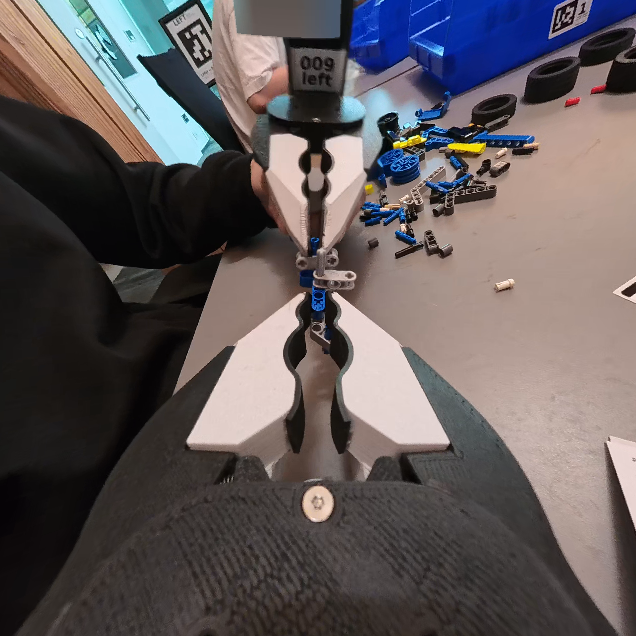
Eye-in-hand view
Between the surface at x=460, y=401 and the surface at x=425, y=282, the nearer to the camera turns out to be the surface at x=460, y=401.
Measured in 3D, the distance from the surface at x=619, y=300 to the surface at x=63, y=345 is 38.0 centimeters.
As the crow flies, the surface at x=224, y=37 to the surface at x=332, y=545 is 131.9 centimeters.
